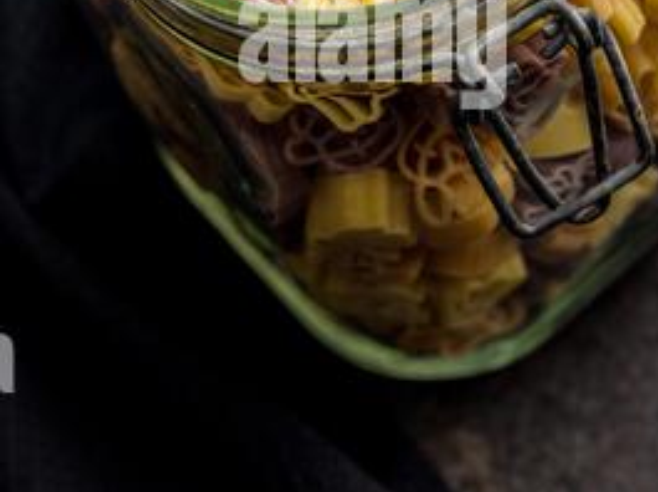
**Question:** How much distance separates the camera from the surface at [311, 160]? Tell me briefly.
**Answer:** Maybe 441 millimeters.

**Question:** How much distance separates the camera from the wire bail clasp? Tell me briefly.
**Answer:** Maybe 406 millimeters.

**Question:** How much distance separates the camera from the surface at [167, 413]? Tell me briefly.
**Answer:** Maybe 498 millimeters.

**Question:** How much distance separates the camera from the surface at [112, 289]? Tell me briefly.
**Answer:** Maybe 518 millimeters.

**Question:** How much distance separates the camera from the surface at [329, 172]? Tell me briefly.
**Answer:** Maybe 443 millimeters.

**Question:** Roughly how far is the wire bail clasp seen at [527, 172] from the surface at [329, 172] in the actual scene? Tell me briefly.
**Answer:** Just about 49 millimeters.

**Question:** Give an estimate of the distance between the surface at [167, 413] and the surface at [311, 160]. Tell me briefly.
**Answer:** My estimate is 82 millimeters.

